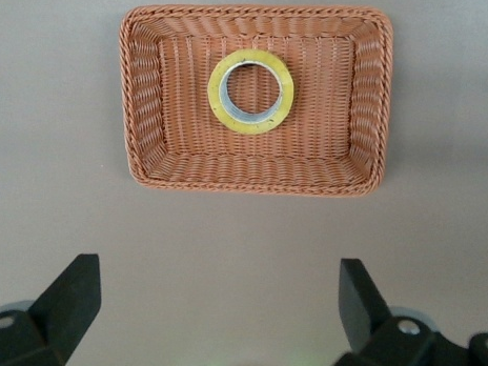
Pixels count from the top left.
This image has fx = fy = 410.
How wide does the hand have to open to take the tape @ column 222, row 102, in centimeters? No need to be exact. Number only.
11
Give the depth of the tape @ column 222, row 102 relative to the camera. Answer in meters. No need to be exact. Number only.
0.55
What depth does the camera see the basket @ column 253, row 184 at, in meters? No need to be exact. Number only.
0.55
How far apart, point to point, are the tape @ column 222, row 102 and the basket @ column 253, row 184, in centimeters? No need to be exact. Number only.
12
